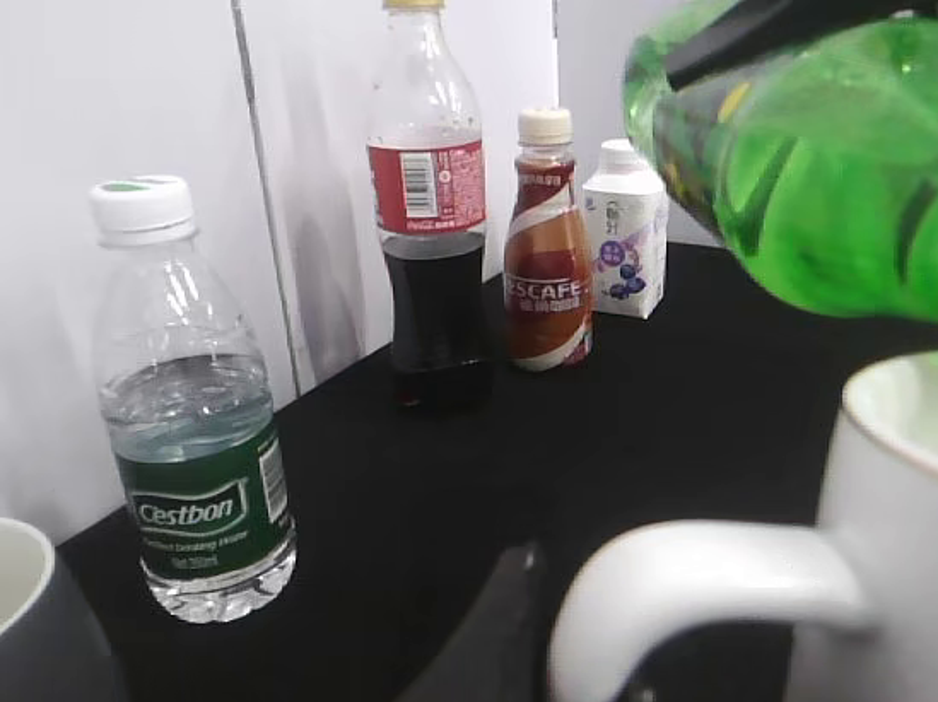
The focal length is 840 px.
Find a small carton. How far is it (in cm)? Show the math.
Position in the image: (624, 231)
Endpoints: (618, 138), (639, 318)
Apparent size = sqrt((639 - 618)**2 + (318 - 138)**2) = 181 px
Actual size ~ 13.5 cm
Depth = focal length * actual size / apparent size = 840 * 13.5 / 181 = 62.7 cm
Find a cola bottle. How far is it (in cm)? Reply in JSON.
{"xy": [429, 205], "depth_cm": 44.9}
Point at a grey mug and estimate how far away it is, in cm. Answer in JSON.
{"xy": [43, 685], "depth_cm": 23.3}
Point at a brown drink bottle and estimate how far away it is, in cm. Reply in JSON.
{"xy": [547, 248], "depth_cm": 52.5}
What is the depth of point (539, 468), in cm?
44.1
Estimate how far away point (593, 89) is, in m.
0.826
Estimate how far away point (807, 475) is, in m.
0.433
